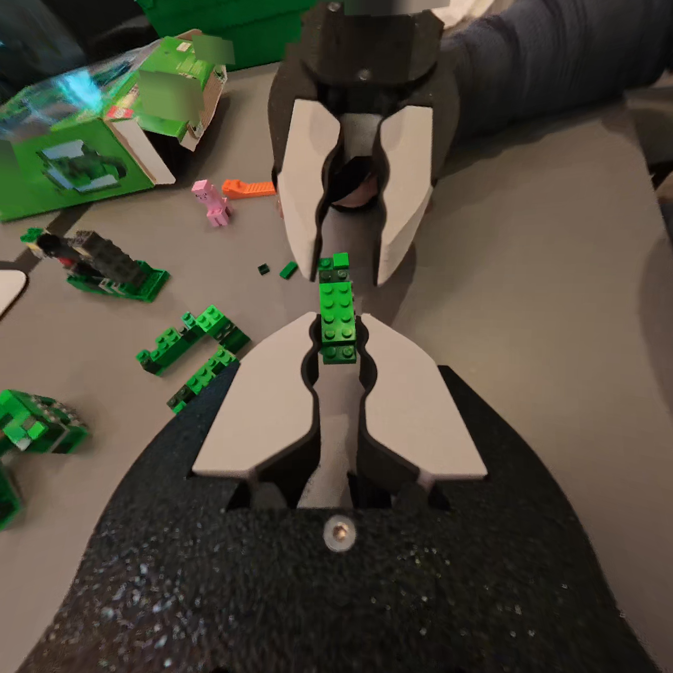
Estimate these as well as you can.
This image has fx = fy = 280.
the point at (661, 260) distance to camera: 169 mm
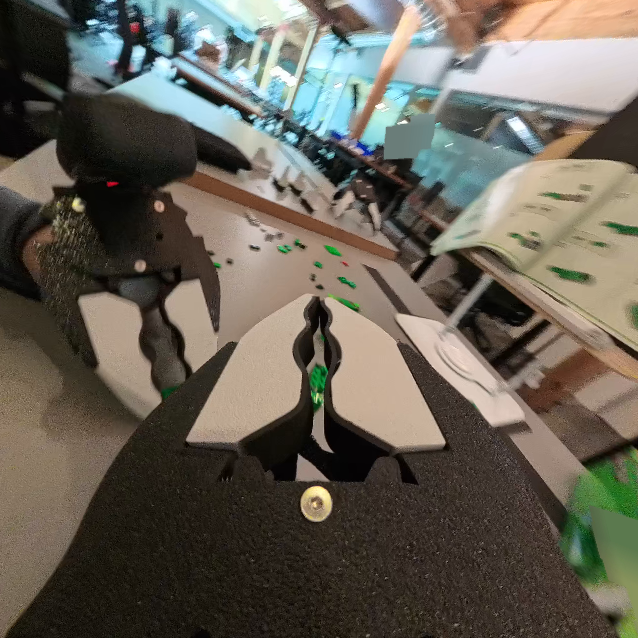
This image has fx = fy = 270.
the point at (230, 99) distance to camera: 2205 mm
